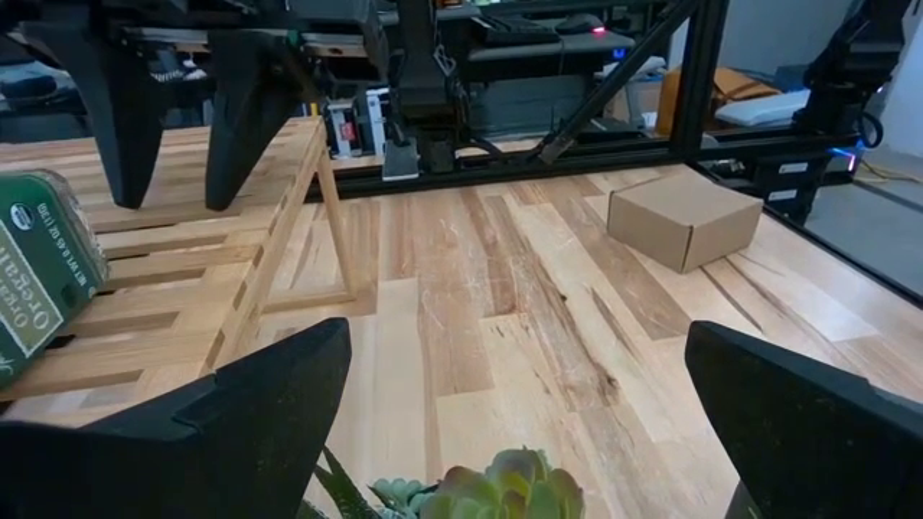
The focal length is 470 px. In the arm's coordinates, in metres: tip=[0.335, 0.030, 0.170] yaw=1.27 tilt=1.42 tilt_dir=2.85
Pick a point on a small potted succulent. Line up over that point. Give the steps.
Small potted succulent: at (491, 488)
Where the gripper would land: below the picture
Gap right in the picture ≈ -0.009 m
Gap up in the picture ≈ 0.039 m
Picture right, in the arm's axes = (cos(yaw), sin(yaw)) = (cos(1.27), sin(1.27)) = (0.296, 0.955)
Picture up, in the arm's axes = (-sin(yaw), cos(yaw)) = (-0.955, 0.296)
Move = gap right × picture right + gap up × picture up = -0.009 × (0.296, 0.955) + 0.039 × (-0.955, 0.296) = (-0.040, 0.003) m
Target = tip + move = (0.335, 0.030) + (-0.040, 0.003) = (0.295, 0.033) m
Distance to move = √((-0.040)² + 0.003²) = 0.040 m
Lined up before moving (within 0.02 m)? 0.040 ≥ 0.02, so no
